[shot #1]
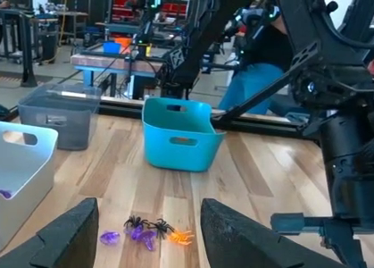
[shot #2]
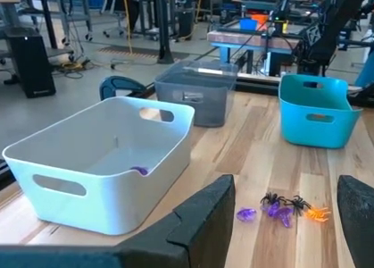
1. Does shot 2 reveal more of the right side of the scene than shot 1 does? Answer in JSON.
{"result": "no"}
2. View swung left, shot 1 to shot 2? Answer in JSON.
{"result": "yes"}
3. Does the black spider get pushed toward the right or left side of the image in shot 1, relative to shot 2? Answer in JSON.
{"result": "left"}
